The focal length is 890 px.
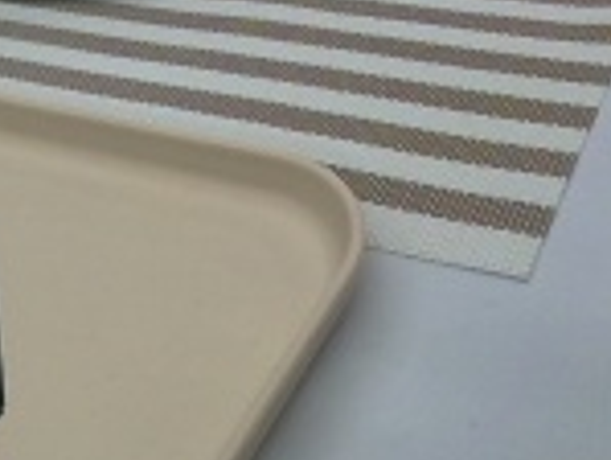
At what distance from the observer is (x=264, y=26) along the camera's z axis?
29.9 centimetres

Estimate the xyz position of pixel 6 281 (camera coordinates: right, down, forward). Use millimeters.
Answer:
(-72, 12, 214)

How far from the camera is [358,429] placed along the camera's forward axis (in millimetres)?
175

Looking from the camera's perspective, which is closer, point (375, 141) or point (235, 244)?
point (235, 244)

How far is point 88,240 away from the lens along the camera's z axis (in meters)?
0.22

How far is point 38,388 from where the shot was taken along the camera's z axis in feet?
0.62

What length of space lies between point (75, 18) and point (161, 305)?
15.9cm

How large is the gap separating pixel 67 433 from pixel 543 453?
0.09 meters

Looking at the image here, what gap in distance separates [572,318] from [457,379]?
30mm

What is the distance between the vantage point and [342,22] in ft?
0.97

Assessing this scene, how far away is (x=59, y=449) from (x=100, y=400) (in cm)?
1.3

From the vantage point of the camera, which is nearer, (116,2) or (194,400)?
(194,400)

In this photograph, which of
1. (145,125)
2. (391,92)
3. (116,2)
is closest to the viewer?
(145,125)

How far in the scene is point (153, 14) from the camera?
31.5cm

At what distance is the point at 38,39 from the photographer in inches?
12.22

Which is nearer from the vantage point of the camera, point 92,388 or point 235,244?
point 92,388

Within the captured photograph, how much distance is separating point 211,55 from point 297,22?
0.03 m

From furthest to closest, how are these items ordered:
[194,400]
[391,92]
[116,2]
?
[116,2]
[391,92]
[194,400]

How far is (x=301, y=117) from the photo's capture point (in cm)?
25.6

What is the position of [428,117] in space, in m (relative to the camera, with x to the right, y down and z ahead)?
(0.034, -0.032, 0.249)

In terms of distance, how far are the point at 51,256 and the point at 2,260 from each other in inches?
0.49

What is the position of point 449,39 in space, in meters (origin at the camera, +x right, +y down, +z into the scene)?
(0.045, -0.060, 0.280)

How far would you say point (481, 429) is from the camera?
0.562ft
